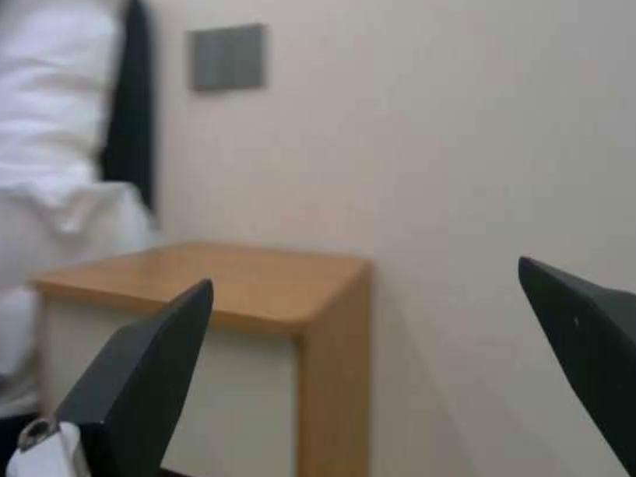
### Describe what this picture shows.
A blurry indoor view shows a wooden-topped cabinet against a pale wall, with white fabric on the left and dark gripper fingers at the edges.

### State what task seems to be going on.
No clear task can be made out, as the open gripper isn't holding anything in view.

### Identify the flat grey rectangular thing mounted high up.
It looks like a wall switch or socket panel, though it is too blurry to be certain.

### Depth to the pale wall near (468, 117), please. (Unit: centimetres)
60.9

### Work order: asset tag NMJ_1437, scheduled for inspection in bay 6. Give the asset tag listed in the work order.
The asset tag is NMJ_1437.

